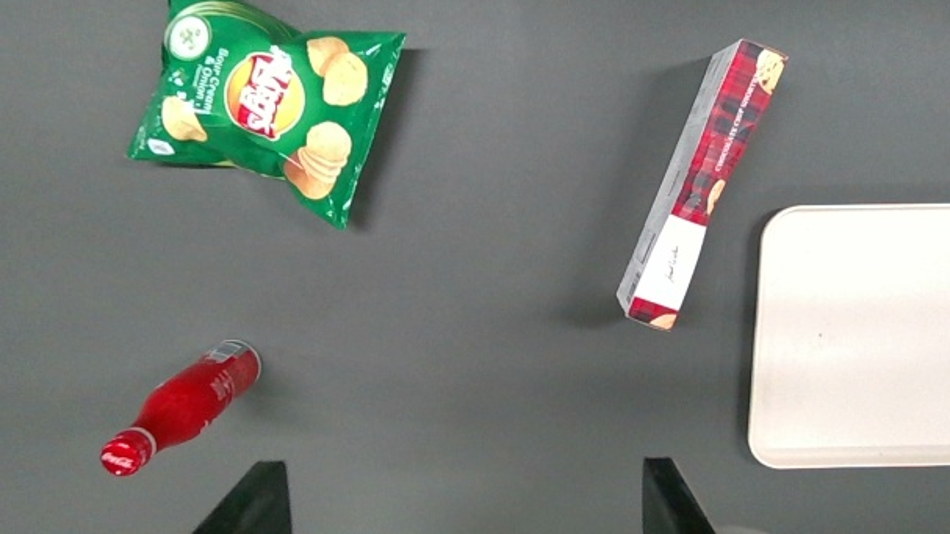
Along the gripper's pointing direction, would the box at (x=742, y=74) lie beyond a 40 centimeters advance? No
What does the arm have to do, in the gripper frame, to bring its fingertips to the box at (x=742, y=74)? 19.7 centimeters right, then 14.8 centimeters up, then 33.0 centimeters forward
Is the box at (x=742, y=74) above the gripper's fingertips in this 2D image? Yes
